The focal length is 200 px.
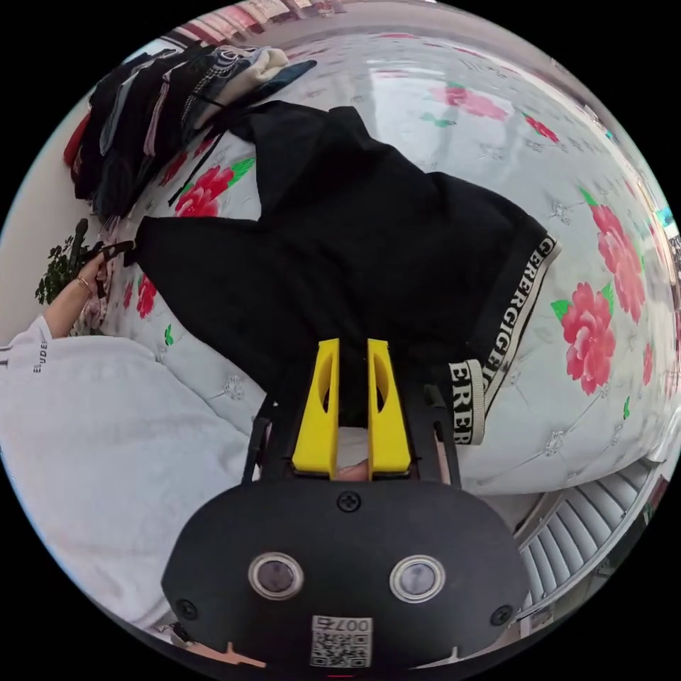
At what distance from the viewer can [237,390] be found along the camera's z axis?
0.235 m

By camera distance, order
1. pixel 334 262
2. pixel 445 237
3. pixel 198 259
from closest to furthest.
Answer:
pixel 445 237 → pixel 334 262 → pixel 198 259

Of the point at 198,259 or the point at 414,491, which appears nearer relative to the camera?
the point at 414,491

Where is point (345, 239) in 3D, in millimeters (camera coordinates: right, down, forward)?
(5, -111, 188)

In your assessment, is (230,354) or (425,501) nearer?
(425,501)

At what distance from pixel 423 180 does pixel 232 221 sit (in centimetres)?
25.3

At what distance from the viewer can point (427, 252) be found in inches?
6.52

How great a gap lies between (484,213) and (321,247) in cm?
17.5

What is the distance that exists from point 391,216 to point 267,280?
0.504 feet

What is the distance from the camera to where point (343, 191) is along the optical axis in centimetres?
18.1

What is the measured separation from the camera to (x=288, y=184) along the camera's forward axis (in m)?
0.200

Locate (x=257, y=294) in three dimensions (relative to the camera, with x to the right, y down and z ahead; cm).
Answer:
(-9.8, -6.2, 21.8)

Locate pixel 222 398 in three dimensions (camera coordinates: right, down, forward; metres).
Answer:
(-0.166, 0.072, 0.243)

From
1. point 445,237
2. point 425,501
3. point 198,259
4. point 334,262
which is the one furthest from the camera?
point 198,259

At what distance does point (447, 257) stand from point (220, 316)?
0.272m

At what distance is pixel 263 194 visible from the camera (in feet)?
0.708

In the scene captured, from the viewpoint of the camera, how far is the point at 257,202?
0.226 m

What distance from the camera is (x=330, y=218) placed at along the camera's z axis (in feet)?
0.622

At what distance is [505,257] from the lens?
0.147 metres

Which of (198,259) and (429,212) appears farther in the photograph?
(198,259)

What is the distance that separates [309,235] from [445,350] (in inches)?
7.26

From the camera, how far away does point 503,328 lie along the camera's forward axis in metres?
0.154

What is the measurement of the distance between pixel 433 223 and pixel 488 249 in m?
0.060
